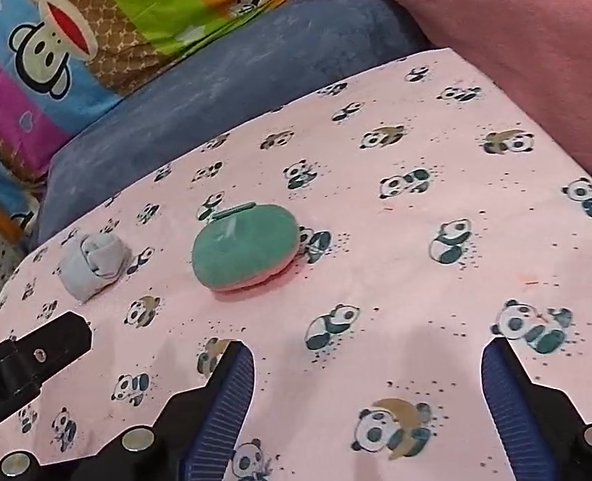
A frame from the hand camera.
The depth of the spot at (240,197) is 14.6 in.
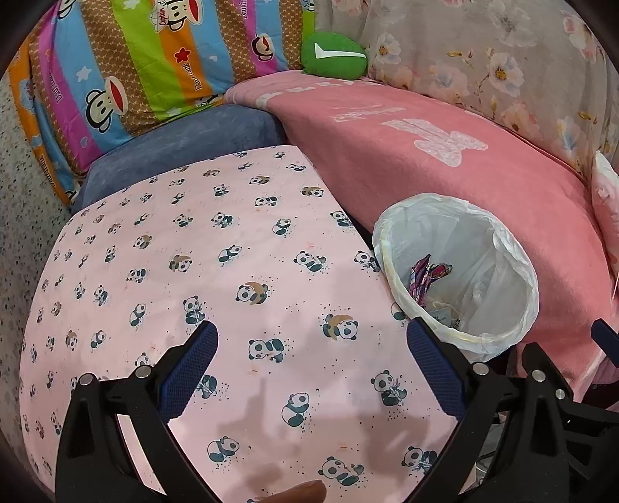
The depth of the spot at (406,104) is 25.9 in.
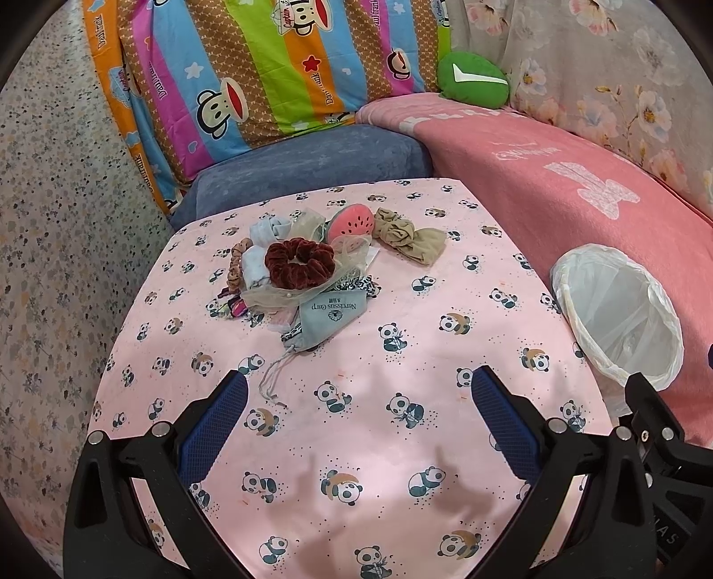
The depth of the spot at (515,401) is 3.1 in.
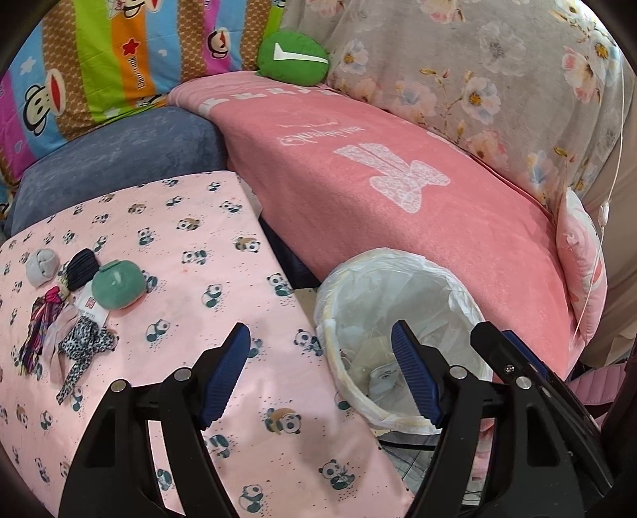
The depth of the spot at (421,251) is 14.4 in.
